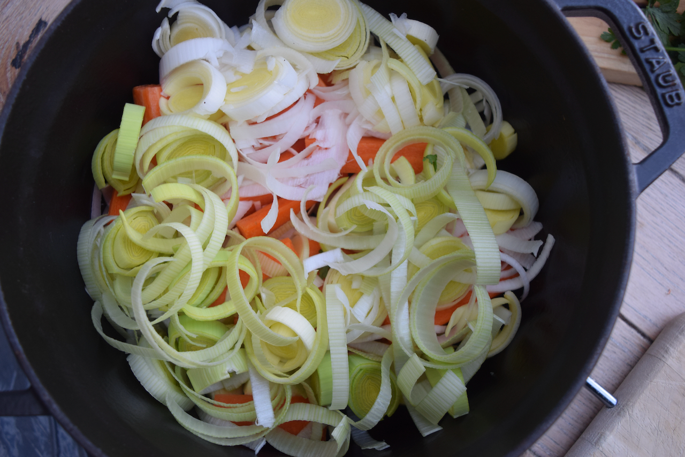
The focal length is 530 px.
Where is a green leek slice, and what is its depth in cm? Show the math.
Location: (127, 141)
Endpoints: (119, 179), (135, 105)
Size in the image = √((135 - 119)² + (179 - 105)²) = 76 px
Physical size ≈ 3.6 cm
Distance = focal length · physical size / size in the image = 530 · 3.6 / 76 = 25.1 cm
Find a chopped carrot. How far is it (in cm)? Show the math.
Location: (372, 149)
Endpoints: (304, 143), (422, 155)
Size in the image = √((422 - 304)² + (155 - 143)²) = 119 px
Physical size ≈ 6.0 cm
Distance = focal length · physical size / size in the image = 530 · 6.0 / 119 = 26.7 cm
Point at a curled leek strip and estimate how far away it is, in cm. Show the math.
Location: (183, 143)
Endpoints: (137, 143), (232, 141)
Size in the image = √((232 - 137)² + (143 - 141)²) = 95 px
Physical size ≈ 4.6 cm
Distance = focal length · physical size / size in the image = 530 · 4.6 / 95 = 25.7 cm
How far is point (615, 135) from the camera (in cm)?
21.3
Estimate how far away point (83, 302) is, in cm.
24.7
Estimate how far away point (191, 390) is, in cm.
24.6
